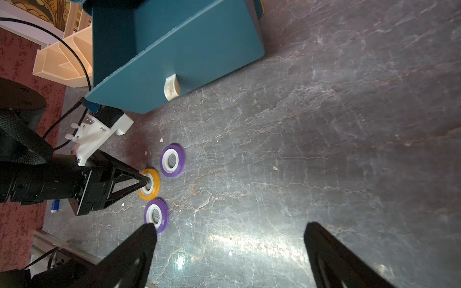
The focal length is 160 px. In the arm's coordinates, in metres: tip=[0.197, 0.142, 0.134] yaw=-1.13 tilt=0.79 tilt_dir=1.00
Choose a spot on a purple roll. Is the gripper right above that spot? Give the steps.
Purple roll: at (156, 204)
Going straight down, the gripper lands at: (275, 201)
Offset right in the picture ≈ -0.206 m
Offset up in the picture ≈ -0.020 m
Picture right, in the arm's axes = (cos(yaw), sin(yaw)) = (cos(-1.13), sin(-1.13)) = (0.427, -0.904)
Picture up, in the arm's axes = (-sin(yaw), cos(yaw)) = (0.904, 0.427)
Move = offset right × picture right + offset up × picture up = -0.206 × (0.427, -0.904) + (-0.020) × (0.904, 0.427) = (-0.106, 0.178) m
Target = tip + move = (0.197, 0.142) + (-0.106, 0.178) = (0.091, 0.320) m
Length of the move = √((-0.106)² + 0.178²) = 0.207 m
Lined up (within 0.02 m)? 0.207 ≥ 0.02, so no
